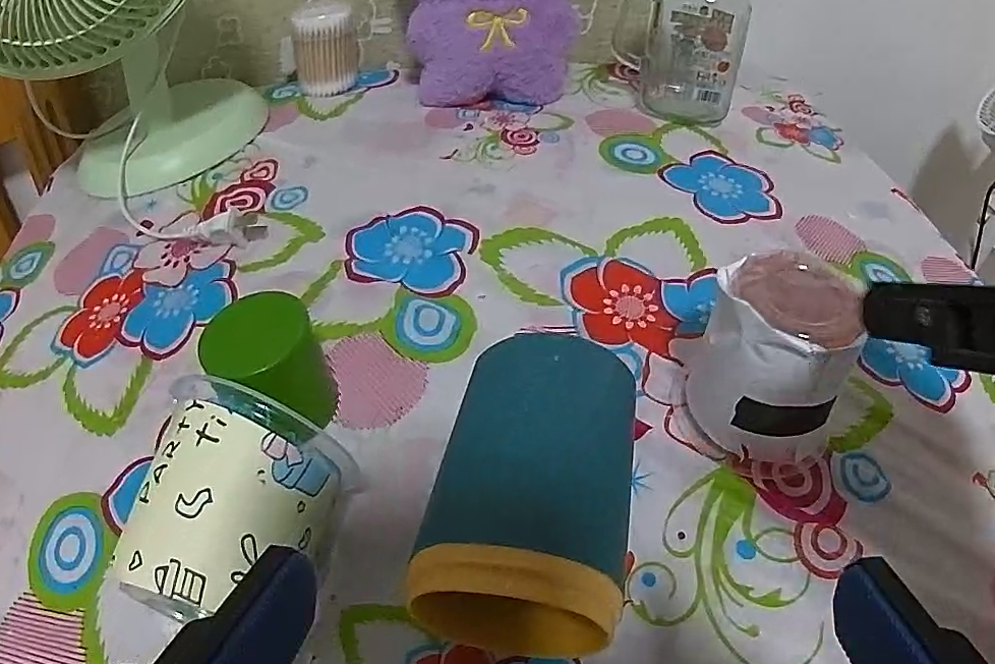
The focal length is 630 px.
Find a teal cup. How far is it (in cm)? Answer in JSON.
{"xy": [530, 478], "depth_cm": 18.5}
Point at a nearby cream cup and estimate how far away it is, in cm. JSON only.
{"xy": [225, 498], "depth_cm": 16.1}
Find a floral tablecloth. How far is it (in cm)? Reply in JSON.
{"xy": [525, 192], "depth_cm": 38.5}
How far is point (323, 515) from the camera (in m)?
0.192
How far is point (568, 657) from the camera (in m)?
0.201
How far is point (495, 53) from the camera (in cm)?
43.3
